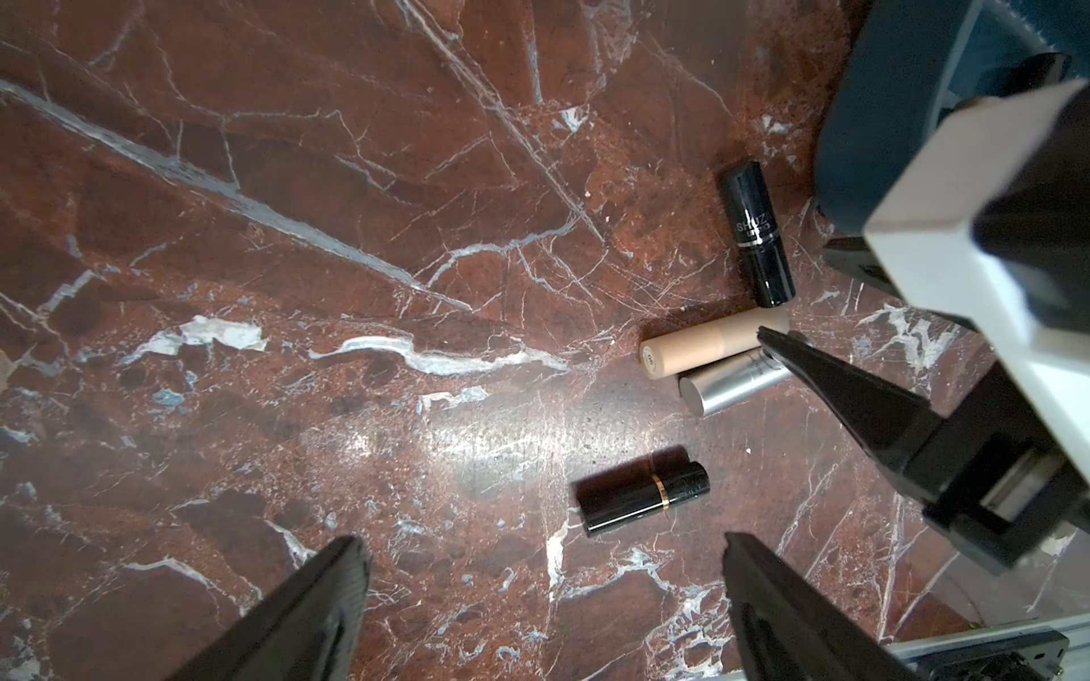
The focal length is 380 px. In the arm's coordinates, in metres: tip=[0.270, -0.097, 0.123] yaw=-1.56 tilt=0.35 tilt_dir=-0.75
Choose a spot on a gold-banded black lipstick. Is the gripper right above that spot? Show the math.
Gold-banded black lipstick: pixel (643, 497)
Going straight down, the gripper lands at: (490, 392)
Offset right in the picture ≈ 0.083 m
Offset up in the picture ≈ -0.062 m
Picture right, in the arm's axes = (cos(yaw), sin(yaw)) = (cos(-1.56), sin(-1.56)) = (0.011, -1.000)
Picture up, in the arm's axes = (-sin(yaw), cos(yaw)) = (1.000, 0.011)
Move = offset right · picture right + offset up · picture up = 0.083 · (0.011, -1.000) + (-0.062) · (1.000, 0.011) = (-0.061, -0.084) m
New position = tip + move = (0.270, -0.097) + (-0.061, -0.084) = (0.209, -0.181) m
Length of the move = √((-0.061)² + (-0.084)²) = 0.104 m
Lined up (within 0.02 m)? 0.104 ≥ 0.02, so no
